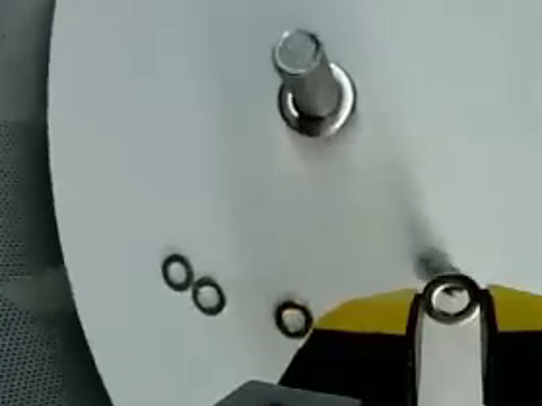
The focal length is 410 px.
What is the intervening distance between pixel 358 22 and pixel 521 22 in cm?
9.0

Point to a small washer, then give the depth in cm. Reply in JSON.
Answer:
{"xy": [449, 296], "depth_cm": 13.0}

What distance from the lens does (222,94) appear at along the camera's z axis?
0.214m

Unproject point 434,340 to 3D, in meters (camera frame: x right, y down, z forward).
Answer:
(0.070, 0.068, 0.178)

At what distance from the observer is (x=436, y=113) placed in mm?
183

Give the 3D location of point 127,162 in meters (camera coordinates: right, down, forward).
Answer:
(-0.084, -0.018, 0.228)

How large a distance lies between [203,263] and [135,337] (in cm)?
6.7

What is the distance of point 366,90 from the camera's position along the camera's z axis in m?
0.193

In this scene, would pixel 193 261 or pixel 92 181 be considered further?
pixel 92 181

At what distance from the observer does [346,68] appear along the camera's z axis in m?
0.197

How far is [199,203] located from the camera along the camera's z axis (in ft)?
0.699

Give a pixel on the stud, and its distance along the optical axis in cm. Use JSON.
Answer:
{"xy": [304, 84], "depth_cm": 14.3}

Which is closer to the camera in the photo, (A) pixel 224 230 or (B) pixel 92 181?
(A) pixel 224 230

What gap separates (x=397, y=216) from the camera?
186mm

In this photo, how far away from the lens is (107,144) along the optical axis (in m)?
0.233

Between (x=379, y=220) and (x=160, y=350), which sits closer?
(x=379, y=220)

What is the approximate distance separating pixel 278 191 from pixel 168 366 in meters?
0.119

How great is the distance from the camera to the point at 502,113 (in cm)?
17.4

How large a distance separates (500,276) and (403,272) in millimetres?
46
